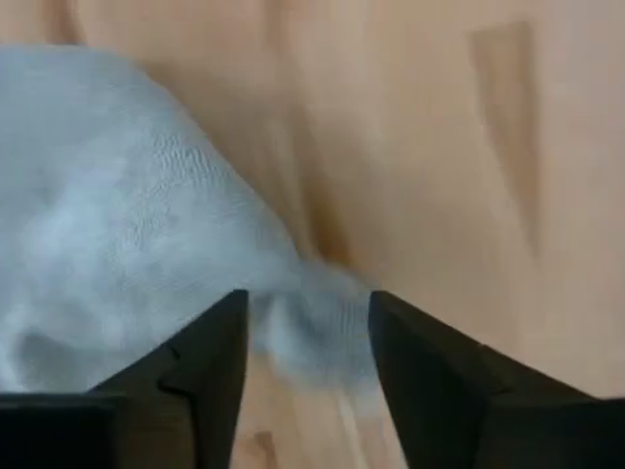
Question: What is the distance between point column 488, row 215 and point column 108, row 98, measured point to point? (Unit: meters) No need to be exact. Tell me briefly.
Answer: That's roughly 0.19 meters.

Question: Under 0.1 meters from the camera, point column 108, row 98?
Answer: No

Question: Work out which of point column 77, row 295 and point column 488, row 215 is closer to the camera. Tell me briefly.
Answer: Going with point column 77, row 295.

